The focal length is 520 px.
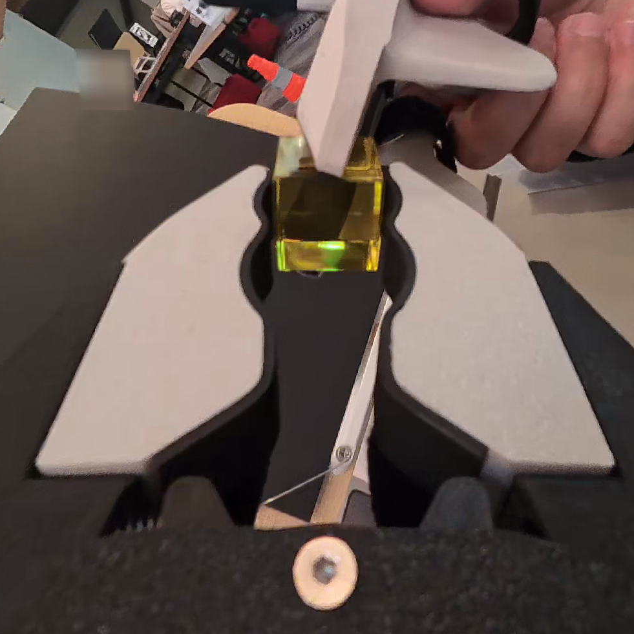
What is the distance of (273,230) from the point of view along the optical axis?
0.393ft

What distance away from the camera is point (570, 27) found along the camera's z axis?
15.0 cm

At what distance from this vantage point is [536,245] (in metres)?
0.50

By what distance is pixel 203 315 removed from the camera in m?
0.08

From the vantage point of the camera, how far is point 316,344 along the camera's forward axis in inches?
17.00

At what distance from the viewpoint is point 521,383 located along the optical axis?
7.4cm

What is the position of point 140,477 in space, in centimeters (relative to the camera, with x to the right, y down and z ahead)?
(-2.1, 1.7, 6.7)

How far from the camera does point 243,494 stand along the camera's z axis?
1.332 feet

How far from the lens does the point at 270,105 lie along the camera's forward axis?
3913mm

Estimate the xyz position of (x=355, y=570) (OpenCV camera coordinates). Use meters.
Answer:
(0.004, 0.023, 0.056)

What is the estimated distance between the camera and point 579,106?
0.15 meters
